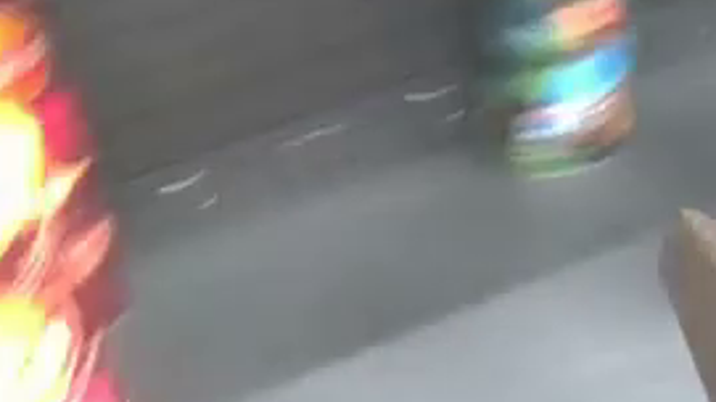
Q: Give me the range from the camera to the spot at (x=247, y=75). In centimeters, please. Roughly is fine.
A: 51
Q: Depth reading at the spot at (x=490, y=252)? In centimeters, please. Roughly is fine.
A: 49
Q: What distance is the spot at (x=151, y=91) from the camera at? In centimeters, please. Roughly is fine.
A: 49
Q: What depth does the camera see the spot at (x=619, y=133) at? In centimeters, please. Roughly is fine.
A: 59
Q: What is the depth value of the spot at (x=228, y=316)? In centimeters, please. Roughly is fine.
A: 45
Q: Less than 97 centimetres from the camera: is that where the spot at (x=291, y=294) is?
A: Yes.
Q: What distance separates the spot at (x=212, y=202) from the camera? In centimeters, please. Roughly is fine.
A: 53
